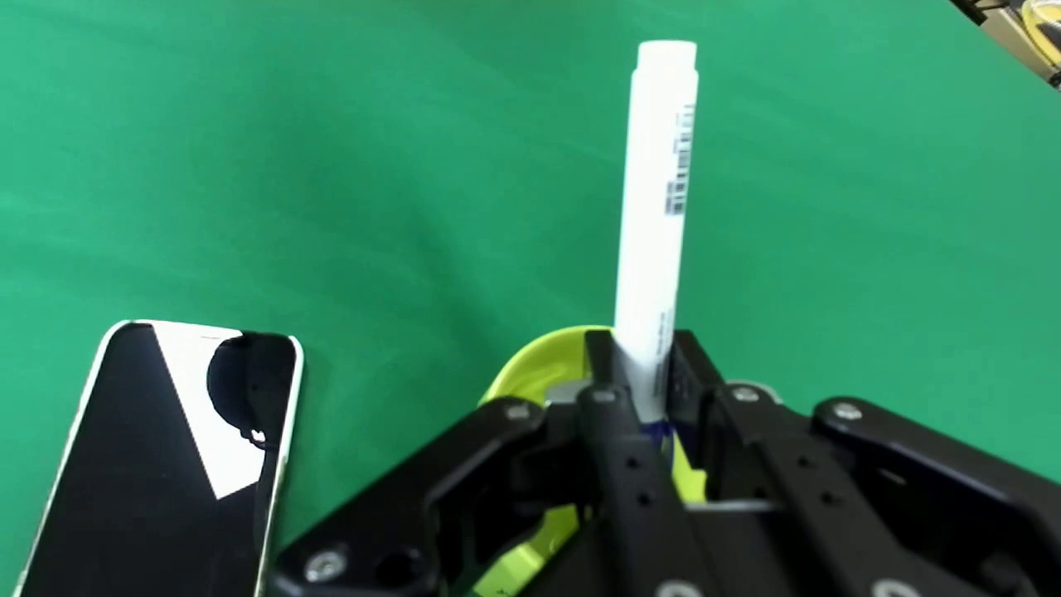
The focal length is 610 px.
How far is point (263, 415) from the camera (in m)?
0.242
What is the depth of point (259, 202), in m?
0.292
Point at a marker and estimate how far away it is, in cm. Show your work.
Location: (665, 80)
Edges: (620, 236), (681, 241)
Apparent size = sqrt((681 - 620)^2 + (241 - 236)^2) = 61 px
True size: about 1.5 cm
Distance = focal length * true size / apparent size = 610 * 1.5 / 61 = 15.0 cm
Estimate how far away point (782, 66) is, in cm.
49.1
